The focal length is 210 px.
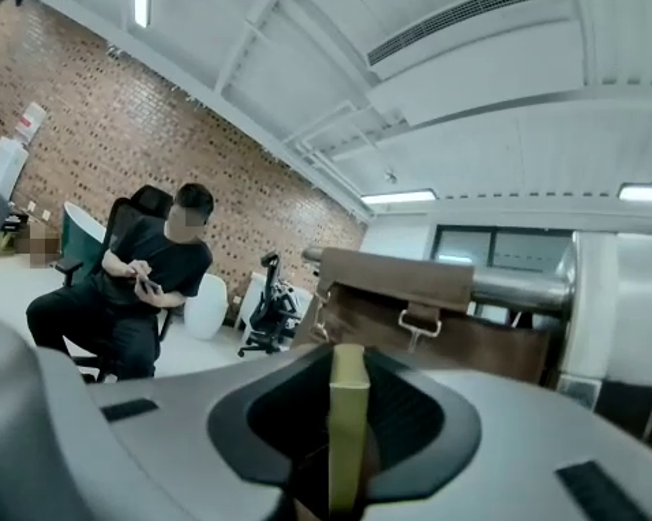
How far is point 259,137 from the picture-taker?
2713 millimetres

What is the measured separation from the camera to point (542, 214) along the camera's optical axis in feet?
6.49

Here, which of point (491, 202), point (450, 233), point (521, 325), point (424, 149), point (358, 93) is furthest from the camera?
point (450, 233)

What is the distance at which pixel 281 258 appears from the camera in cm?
325.9

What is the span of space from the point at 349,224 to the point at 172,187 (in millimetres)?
3030

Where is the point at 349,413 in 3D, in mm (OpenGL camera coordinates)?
(10, -74, -88)

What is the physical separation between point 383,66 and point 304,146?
186.1 cm

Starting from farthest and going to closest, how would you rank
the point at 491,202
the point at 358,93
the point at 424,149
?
the point at 491,202 → the point at 424,149 → the point at 358,93

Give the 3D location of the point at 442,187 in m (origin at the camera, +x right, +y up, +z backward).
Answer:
(1.732, 1.077, -2.645)

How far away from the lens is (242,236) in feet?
9.31

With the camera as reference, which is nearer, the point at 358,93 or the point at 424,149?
the point at 358,93

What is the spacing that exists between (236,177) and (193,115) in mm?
1067

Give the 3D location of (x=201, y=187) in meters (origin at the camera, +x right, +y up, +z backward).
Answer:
(-0.577, 0.319, -0.843)

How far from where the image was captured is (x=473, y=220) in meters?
2.78

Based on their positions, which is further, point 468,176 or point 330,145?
point 330,145

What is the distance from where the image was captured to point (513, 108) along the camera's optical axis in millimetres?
1000

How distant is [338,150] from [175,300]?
2750 mm

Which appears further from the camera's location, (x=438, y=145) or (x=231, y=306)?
(x=231, y=306)

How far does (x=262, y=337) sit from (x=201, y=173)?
2202 mm

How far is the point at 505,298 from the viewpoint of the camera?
0.10m

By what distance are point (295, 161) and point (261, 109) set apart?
0.95 meters

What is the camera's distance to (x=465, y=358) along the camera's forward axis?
11.7 cm

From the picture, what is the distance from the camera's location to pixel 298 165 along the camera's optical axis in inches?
122.79
